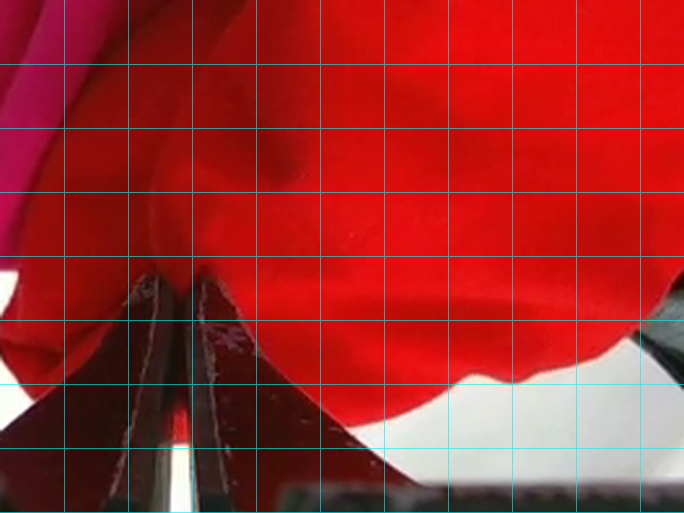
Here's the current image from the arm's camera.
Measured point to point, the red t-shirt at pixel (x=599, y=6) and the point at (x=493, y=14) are 1.8 cm apart.
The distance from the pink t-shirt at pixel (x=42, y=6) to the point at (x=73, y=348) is 5.6 cm.
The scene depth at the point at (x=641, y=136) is 17.5 cm.
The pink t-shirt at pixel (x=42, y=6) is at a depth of 15.3 cm.
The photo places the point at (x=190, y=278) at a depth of 14.3 cm.
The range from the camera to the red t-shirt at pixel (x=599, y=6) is 15.2 cm.
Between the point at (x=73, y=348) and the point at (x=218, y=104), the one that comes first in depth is the point at (x=218, y=104).
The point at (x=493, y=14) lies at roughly 14.4 cm from the camera.
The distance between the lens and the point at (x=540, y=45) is 15.2 cm.
